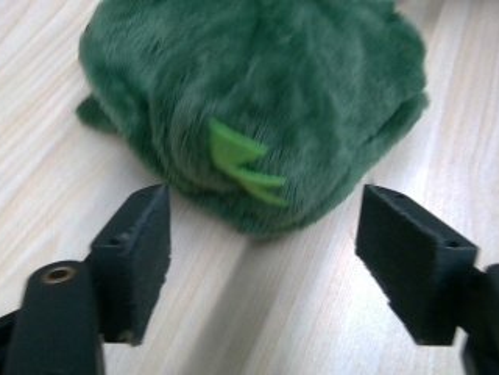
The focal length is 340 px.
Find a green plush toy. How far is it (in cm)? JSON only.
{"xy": [259, 96], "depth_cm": 11.6}
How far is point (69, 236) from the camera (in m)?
0.16
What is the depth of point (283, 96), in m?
0.12
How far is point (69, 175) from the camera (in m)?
0.17
